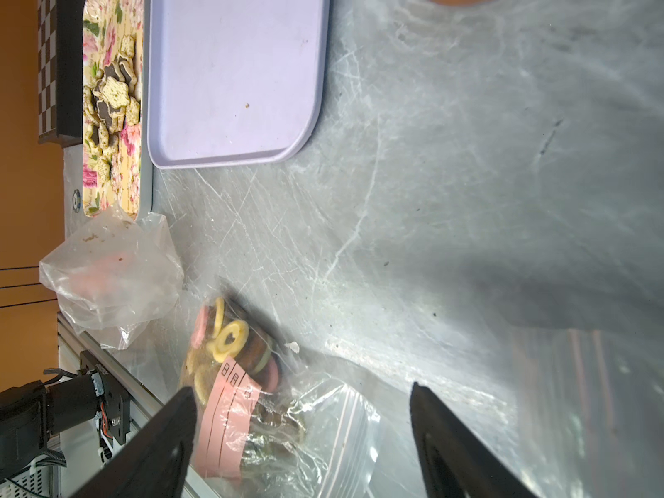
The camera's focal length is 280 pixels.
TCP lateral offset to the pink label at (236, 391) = Left by 0.05 m
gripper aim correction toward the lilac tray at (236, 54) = Left by 0.06 m, then up by 0.11 m
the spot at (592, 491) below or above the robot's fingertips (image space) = Below
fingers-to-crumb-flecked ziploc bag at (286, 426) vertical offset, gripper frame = Down by 0.10 m
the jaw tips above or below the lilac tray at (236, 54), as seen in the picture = Below
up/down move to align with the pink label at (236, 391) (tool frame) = Down by 0.08 m
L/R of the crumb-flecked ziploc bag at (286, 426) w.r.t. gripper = Left
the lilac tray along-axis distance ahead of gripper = 0.20 m
